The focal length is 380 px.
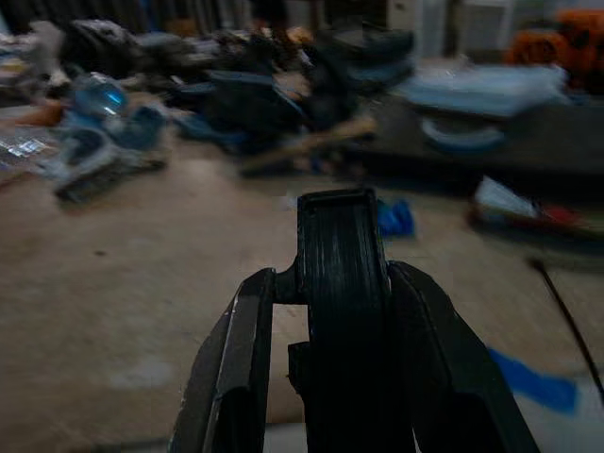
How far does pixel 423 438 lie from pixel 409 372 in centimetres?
1.2

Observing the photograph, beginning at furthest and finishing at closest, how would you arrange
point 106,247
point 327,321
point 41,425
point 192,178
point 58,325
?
point 192,178
point 106,247
point 58,325
point 41,425
point 327,321

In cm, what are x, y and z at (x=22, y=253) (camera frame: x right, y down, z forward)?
(-23.9, 2.8, 33.4)

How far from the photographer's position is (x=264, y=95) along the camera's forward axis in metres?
0.391

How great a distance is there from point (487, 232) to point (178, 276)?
0.222 metres

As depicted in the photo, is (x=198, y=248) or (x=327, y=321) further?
(x=198, y=248)

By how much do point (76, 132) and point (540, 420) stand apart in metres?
0.492

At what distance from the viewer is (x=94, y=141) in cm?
43.8

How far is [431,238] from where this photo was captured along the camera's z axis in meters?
0.277

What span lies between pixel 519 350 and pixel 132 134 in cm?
46.4

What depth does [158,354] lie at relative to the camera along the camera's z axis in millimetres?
219

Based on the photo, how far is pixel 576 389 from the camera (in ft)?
0.569

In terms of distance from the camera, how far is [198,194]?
1.300 ft

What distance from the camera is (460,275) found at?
0.796ft

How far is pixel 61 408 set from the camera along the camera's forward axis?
197mm

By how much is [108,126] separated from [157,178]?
0.360ft

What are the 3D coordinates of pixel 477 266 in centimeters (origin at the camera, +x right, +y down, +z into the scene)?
(11.2, 2.9, 24.7)

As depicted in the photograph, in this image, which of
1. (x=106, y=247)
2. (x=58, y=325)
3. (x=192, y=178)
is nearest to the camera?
(x=58, y=325)

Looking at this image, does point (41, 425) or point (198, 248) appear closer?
point (41, 425)

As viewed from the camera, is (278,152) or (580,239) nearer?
(580,239)

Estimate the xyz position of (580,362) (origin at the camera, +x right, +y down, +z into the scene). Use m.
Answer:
(0.132, 0.067, 0.183)

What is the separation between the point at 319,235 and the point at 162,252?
0.236 meters

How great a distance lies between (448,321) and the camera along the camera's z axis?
7.5cm
